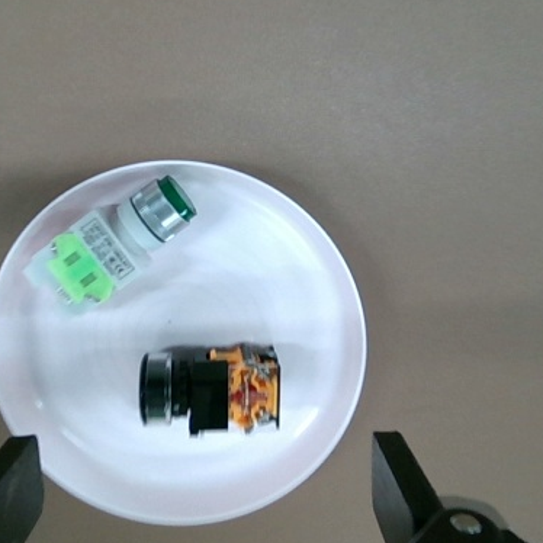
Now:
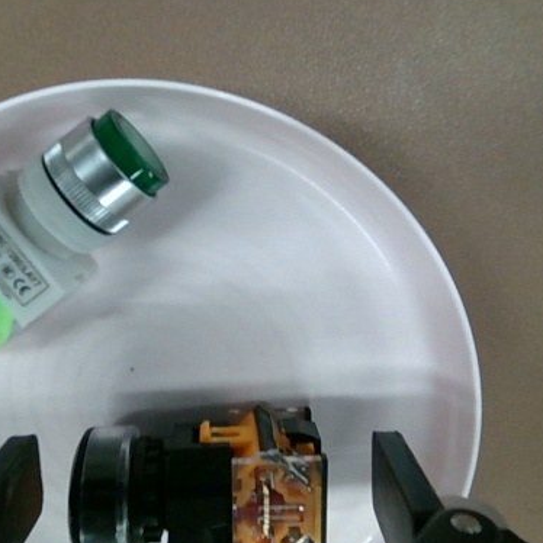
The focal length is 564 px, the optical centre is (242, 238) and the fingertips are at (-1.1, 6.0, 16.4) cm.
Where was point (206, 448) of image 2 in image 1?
[214, 362]
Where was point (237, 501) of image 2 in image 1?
[231, 390]
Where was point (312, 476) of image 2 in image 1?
[272, 377]
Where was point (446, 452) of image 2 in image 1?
[348, 370]
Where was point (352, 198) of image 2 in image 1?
[297, 225]
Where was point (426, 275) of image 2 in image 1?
[337, 269]
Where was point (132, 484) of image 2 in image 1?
[173, 382]
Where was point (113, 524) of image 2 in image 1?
[163, 403]
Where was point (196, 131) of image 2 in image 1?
[211, 185]
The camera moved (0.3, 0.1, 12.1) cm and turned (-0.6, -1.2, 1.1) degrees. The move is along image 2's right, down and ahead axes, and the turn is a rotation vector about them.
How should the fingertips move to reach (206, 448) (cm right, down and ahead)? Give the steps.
Same point in image 1: (214, 362)
Lens distortion: small
With the camera's turn undone = (214, 362) rotated by (0.6, 1.2, -1.1) degrees = (228, 356)
Parallax in y = 356 - 448 = -92 px
Pixels from centre = 356 - 238 = 118 px
Depth = (focal length · move down - pixels from centre · move ahead) / parallax = (564 · 0.1 - 118 · 12.1) / (-92) = (56.4 - 1427.8) / (-92) = -1371.4 / (-92) = 14.9 cm
Right of the camera = (x - centre x) · depth / focal length = (206 - 242) · 14.9 / 564 = -1.0 cm
Down from the camera = (y - centre y) · depth / focal length = (448 - 238) · 14.9 / 564 = 5.5 cm
From the fingertips = (right, down, depth) - fingertips = (-1.0, 5.5, 14.9) - (-1.1, 6.0, 16.4) = (0.1, -0.5, -1.5) cm
Is that point where the fingertips would close? yes
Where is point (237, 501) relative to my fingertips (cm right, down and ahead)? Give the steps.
Same point in image 1: (231, 390)
Lens distortion: small
With the camera's turn undone = (231, 390) rotated by (0.6, 1.2, -1.1) degrees = (246, 384)
Parallax in y = 384 - 501 = -117 px
Pixels from centre = 384 - 238 = 146 px
Depth = (focal length · move down - pixels from centre · move ahead) / parallax = (564 · 0.1 - 146 · 12.1) / (-117) = (56.4 - 1766.6) / (-117) = -1710.2 / (-117) = 14.6 cm
Right of the camera = (x - centre x) · depth / focal length = (237 - 242) · 14.6 / 564 = -0.1 cm
Down from the camera = (y - centre y) · depth / focal length = (501 - 238) · 14.6 / 564 = 6.8 cm
From the fingertips = (right, down, depth) - fingertips = (-0.1, 6.8, 14.6) - (-1.1, 6.0, 16.4) = (1.0, 0.8, -1.8) cm
Is that point where the fingertips would close? yes
